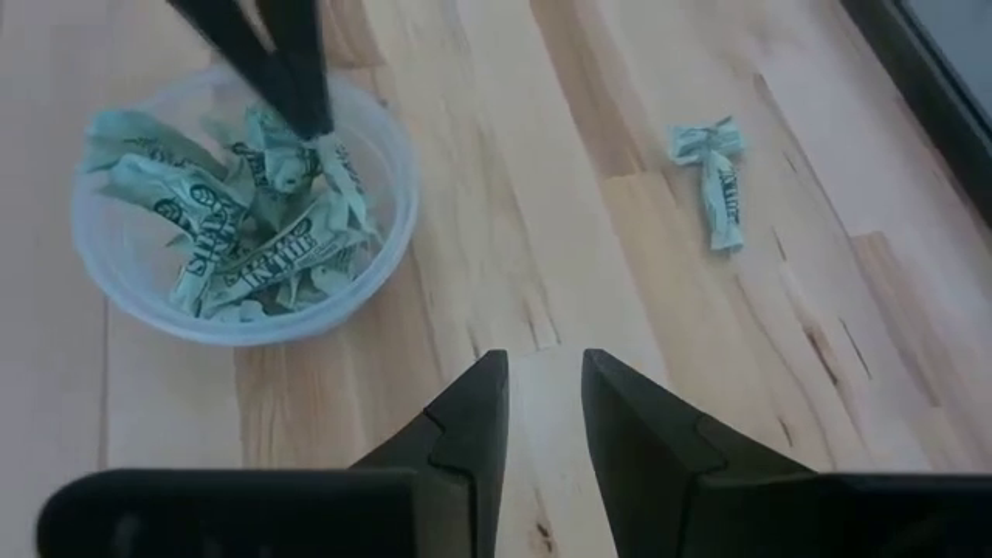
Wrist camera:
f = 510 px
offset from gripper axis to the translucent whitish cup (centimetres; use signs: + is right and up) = (-13.1, +1.4)
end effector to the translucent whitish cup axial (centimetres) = 5.8
